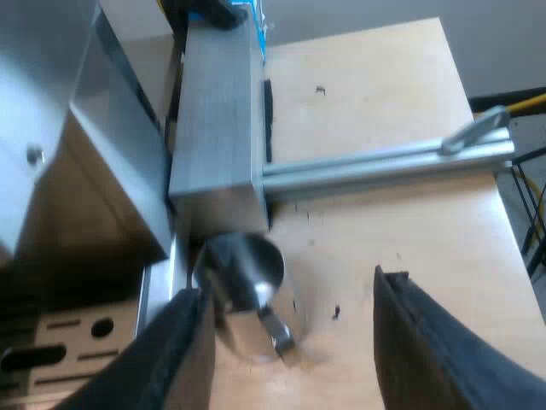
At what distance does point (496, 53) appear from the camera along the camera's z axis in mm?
1283

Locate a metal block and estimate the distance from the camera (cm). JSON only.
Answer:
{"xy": [217, 120], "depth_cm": 50.8}

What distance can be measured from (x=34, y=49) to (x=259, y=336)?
24.1cm

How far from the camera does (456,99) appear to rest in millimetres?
575

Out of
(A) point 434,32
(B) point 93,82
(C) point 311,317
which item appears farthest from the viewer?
(A) point 434,32

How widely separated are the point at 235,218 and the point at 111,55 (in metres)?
0.177

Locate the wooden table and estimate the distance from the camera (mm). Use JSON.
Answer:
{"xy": [384, 77], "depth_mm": 619}

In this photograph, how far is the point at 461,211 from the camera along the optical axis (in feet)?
1.605

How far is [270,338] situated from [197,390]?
0.949 feet

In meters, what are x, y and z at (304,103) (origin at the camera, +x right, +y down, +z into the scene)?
(0.029, -0.131, 0.617)

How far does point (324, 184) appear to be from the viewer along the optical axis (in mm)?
514

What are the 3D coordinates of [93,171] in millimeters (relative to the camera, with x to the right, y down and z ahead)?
(-129, -30, 362)

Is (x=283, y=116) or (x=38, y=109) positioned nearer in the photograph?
(x=38, y=109)

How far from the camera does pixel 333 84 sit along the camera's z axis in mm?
628

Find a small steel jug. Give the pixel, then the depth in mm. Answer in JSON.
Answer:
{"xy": [247, 295], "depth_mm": 424}

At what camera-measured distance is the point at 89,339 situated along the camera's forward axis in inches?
16.33

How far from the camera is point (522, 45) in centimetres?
126.4

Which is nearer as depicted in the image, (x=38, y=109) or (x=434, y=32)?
(x=38, y=109)

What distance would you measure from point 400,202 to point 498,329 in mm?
148

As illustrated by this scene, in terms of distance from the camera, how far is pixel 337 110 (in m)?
0.600

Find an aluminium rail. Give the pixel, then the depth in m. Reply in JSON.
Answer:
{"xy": [384, 162], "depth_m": 0.500}
